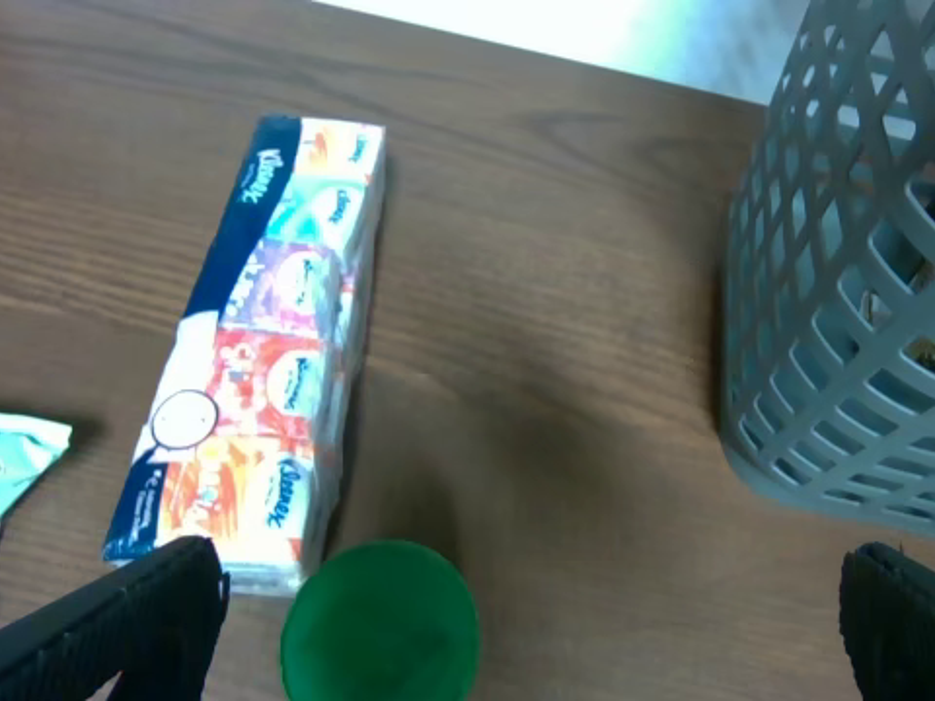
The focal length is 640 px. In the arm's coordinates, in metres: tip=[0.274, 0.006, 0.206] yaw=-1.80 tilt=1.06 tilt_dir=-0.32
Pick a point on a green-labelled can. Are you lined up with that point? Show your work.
Green-labelled can: pixel (380, 629)
Going straight down, the gripper lands at: (463, 683)
Gap right in the image ~ -0.028 m
Gap up in the image ~ 0.015 m
Image right, in the arm's axes = (cos(yaw), sin(yaw)) = (cos(-1.80), sin(-1.80)) = (-0.227, -0.974)
Image up, in the arm's axes = (-sin(yaw), cos(yaw)) = (0.974, -0.227)
Move = gap right * image right + gap up * image up = -0.028 * (-0.227, -0.974) + 0.015 * (0.974, -0.227) = (0.021, 0.024) m
Target = tip + move = (0.274, 0.006) + (0.021, 0.024) = (0.295, 0.030) m
Length of the move = sqrt(0.021**2 + 0.024**2) = 0.032 m
Lined up (within 0.02 m)? 0.032 >= 0.02, so no
